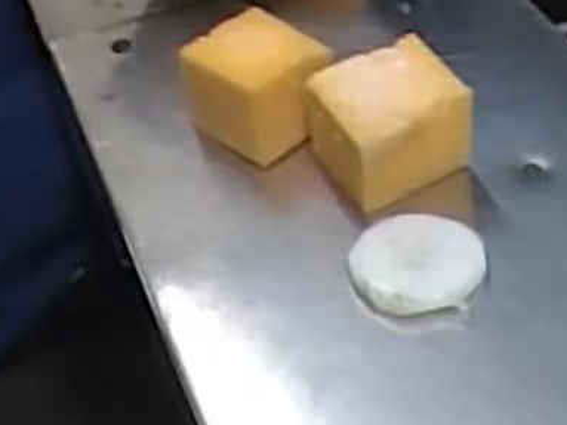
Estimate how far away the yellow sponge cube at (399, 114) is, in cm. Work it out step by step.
Opposite edges: (320, 165), (470, 89)
True span ~ 7.4 cm
Span in the image = sqrt((470 - 320)**2 + (165 - 89)**2) = 168 px
Focal length ~ 1170 px
Depth = focal length * true span / span in the image = 1170 * 7.4 / 168 = 51.5 cm
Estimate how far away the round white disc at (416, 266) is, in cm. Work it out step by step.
Opposite edges: (346, 263), (487, 263)
True span ~ 5.8 cm
Span in the image = 487 - 346 = 141 px
Depth = focal length * true span / span in the image = 1170 * 5.8 / 141 = 48.1 cm
